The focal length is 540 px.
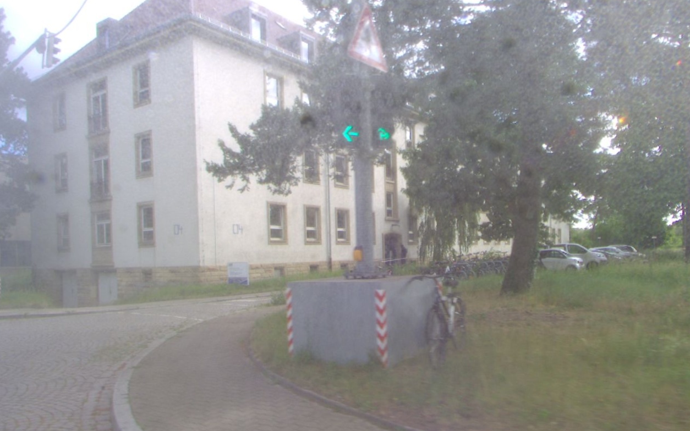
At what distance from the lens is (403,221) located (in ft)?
134

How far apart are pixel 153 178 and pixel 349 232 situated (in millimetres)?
12620

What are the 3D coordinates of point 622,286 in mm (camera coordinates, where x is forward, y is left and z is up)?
(12085, -6388, -1556)

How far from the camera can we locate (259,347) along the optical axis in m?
7.66

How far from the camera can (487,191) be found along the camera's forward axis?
29.8 metres

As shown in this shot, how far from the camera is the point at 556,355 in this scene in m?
5.76

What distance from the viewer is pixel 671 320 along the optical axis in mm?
8032

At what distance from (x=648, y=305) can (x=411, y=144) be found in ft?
20.3

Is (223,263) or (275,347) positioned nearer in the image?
(275,347)

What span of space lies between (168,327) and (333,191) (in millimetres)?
22542

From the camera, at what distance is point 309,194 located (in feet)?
106

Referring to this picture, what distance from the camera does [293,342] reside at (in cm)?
655

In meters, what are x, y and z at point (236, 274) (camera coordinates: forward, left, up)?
(24.14, 4.81, -2.55)

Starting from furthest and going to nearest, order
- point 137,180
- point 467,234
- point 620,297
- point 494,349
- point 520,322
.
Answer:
point 467,234 → point 137,180 → point 620,297 → point 520,322 → point 494,349

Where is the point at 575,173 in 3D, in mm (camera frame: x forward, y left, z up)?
(10104, -4358, 764)

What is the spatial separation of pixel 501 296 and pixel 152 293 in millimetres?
16224

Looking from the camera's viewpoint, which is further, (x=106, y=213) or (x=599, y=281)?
(x=106, y=213)

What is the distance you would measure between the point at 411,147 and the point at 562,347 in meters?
7.55

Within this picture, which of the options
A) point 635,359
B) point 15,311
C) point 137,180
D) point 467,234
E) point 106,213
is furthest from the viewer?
point 467,234

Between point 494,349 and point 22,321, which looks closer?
point 494,349

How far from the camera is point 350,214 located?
35.3 metres

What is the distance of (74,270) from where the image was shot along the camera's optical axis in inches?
1317

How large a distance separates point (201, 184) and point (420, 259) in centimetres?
1993
